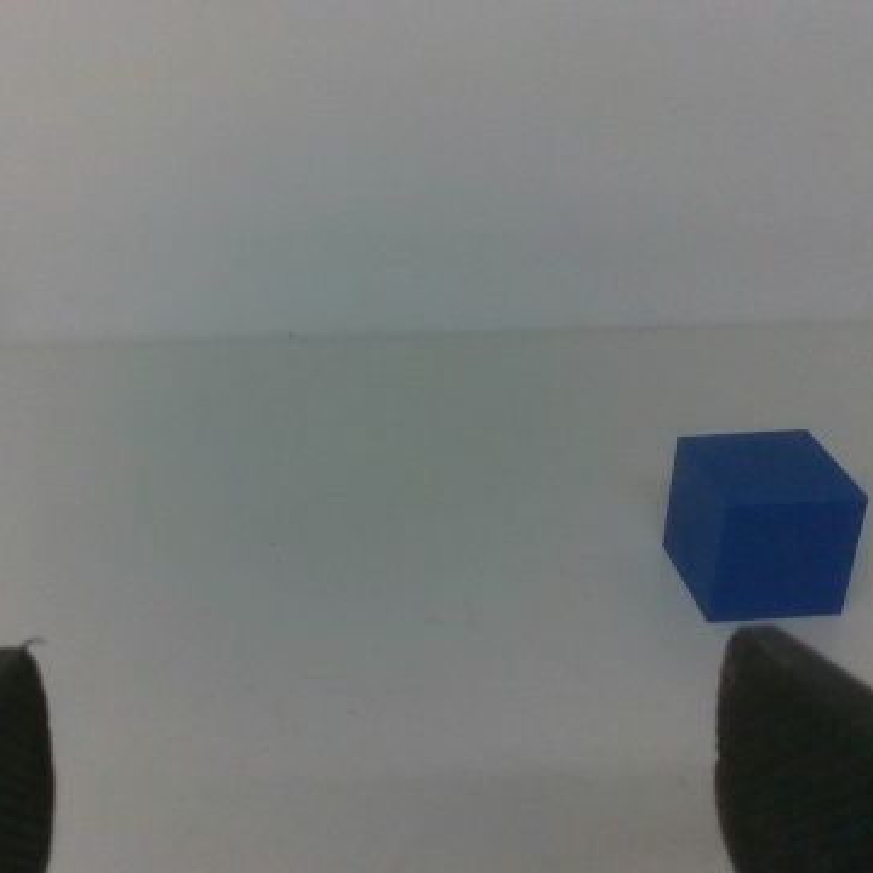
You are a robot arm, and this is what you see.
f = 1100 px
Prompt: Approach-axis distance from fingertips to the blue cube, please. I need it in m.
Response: 0.244 meters

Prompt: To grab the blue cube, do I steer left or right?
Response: right

